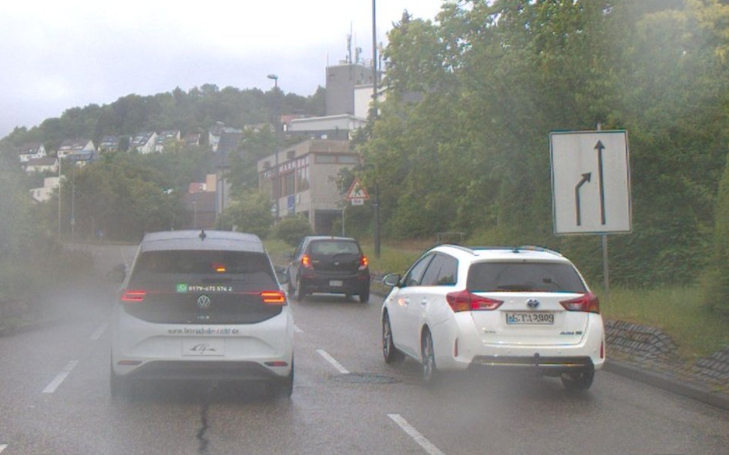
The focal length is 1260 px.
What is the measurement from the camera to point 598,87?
24.7m

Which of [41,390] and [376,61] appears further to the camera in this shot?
[376,61]

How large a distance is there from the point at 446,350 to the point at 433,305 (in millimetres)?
907

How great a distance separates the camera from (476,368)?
12.3 meters

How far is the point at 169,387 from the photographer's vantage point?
11118 millimetres

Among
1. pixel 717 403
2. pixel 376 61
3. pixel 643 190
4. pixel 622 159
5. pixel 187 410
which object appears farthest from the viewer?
pixel 376 61

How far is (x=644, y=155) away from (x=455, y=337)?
10627 mm

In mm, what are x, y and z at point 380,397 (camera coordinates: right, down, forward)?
(153, 1561, 12149)

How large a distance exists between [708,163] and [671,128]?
86 centimetres

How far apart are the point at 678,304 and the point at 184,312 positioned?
859 cm

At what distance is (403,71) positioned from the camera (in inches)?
1485

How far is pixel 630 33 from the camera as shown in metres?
24.4

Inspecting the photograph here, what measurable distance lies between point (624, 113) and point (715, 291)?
23.5ft

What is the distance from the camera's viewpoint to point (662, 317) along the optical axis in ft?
56.0

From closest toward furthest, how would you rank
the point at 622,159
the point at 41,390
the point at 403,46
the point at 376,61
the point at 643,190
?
the point at 41,390
the point at 622,159
the point at 643,190
the point at 403,46
the point at 376,61

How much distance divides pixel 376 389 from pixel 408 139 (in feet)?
92.5

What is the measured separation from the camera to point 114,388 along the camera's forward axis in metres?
11.1

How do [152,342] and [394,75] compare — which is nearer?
[152,342]

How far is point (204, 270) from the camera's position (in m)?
11.2

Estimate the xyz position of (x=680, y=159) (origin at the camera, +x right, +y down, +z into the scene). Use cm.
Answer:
(536, -110, 2214)

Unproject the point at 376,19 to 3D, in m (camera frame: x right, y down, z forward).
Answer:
(0.37, -6.84, 43.66)

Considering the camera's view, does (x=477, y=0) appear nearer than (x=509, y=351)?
No

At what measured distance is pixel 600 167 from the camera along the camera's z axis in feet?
68.0
